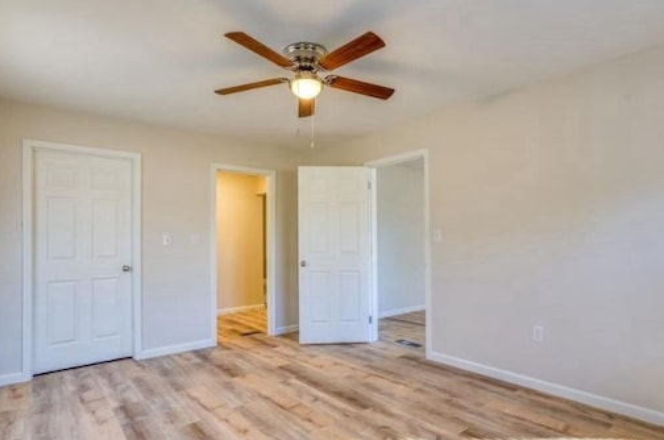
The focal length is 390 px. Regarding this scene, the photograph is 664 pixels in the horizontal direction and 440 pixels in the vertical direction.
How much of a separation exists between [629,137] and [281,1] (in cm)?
232

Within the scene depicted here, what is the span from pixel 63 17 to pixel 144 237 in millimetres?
2296

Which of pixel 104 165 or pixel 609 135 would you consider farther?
pixel 104 165

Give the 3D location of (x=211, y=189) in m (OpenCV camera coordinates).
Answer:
(-1.34, -0.34, 4.44)

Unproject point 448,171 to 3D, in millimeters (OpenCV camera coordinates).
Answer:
(1092, -448, 3655)

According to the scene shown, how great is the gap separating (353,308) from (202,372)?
1.75 metres

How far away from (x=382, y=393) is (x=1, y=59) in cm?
348

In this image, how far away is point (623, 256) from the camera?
254 cm

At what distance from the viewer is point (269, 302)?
492 cm

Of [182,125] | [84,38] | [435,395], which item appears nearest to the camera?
[84,38]

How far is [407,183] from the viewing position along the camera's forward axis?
248 inches

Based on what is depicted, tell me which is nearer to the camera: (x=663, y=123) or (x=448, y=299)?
(x=663, y=123)

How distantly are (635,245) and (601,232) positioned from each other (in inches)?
8.4

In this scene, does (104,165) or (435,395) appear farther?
(104,165)

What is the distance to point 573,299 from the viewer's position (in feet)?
9.12

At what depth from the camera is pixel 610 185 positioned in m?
2.60

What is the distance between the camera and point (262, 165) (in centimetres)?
487

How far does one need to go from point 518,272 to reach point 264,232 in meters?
4.50

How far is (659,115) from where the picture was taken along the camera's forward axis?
7.87 feet

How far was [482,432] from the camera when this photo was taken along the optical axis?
2.32 metres

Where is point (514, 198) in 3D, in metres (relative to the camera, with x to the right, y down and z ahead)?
(1.48, -0.18, 3.15)

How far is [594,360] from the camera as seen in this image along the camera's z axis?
8.71 ft

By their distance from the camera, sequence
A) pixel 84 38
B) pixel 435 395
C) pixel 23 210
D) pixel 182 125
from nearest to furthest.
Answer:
pixel 84 38 < pixel 435 395 < pixel 23 210 < pixel 182 125
